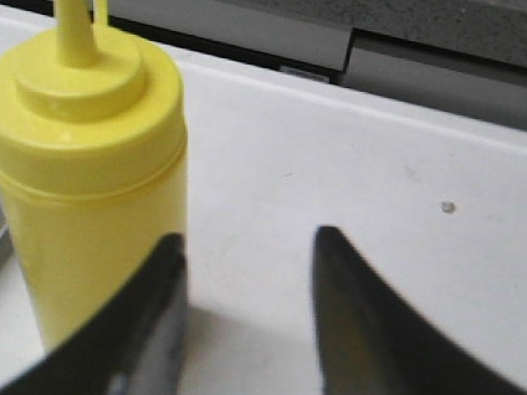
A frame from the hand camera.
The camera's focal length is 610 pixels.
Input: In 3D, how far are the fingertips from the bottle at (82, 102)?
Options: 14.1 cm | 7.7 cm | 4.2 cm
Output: 7.7 cm
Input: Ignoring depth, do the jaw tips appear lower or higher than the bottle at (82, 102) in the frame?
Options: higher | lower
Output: lower
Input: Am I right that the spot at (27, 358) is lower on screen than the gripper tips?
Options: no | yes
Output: yes
